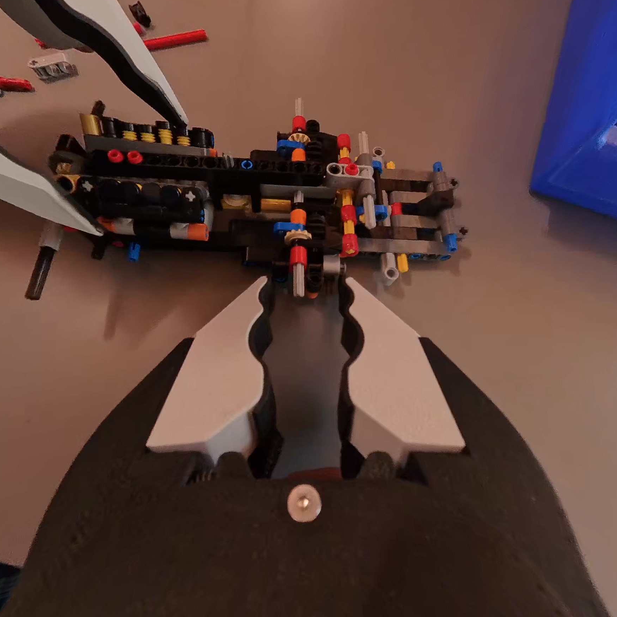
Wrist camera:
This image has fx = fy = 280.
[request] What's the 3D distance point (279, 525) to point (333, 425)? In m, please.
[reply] 0.097 m
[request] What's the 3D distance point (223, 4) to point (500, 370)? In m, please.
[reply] 0.307 m
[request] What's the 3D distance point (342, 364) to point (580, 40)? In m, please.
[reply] 0.249 m
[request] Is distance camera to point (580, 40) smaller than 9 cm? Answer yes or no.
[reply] no
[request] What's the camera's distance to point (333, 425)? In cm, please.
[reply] 14.0 cm
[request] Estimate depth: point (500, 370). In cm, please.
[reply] 14.9 cm
